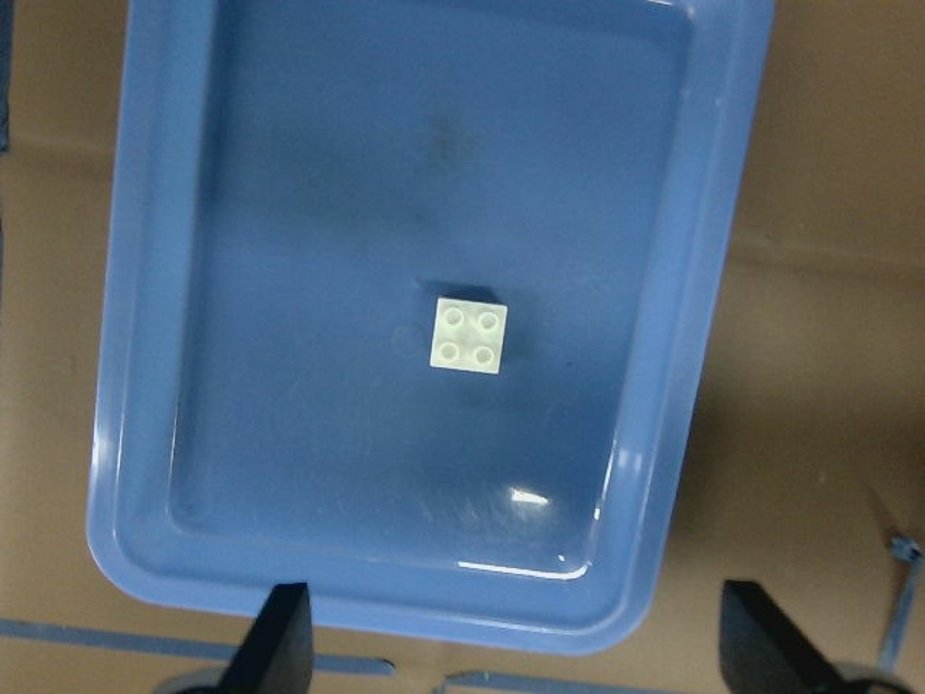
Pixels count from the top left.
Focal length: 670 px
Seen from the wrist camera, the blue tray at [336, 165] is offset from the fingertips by 7.9 cm to the left.
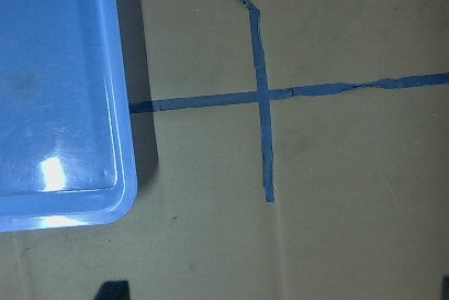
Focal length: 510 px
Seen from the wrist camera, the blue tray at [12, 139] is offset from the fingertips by 23.0 cm to the left.
